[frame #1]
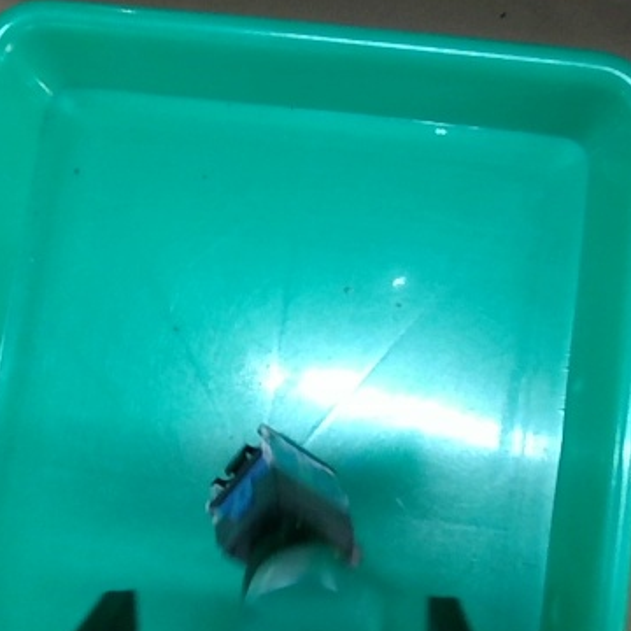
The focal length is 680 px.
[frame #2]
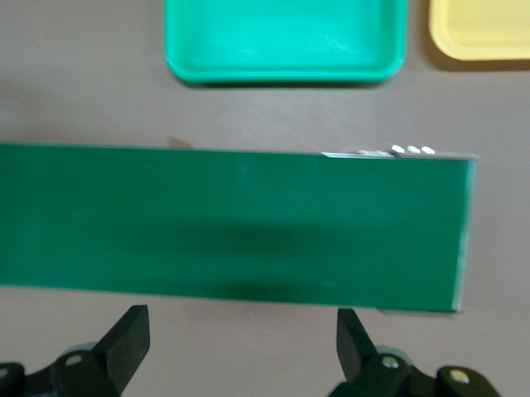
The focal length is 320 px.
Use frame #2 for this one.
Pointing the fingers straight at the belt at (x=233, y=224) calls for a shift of 0.8 inches left and 0.7 inches up.
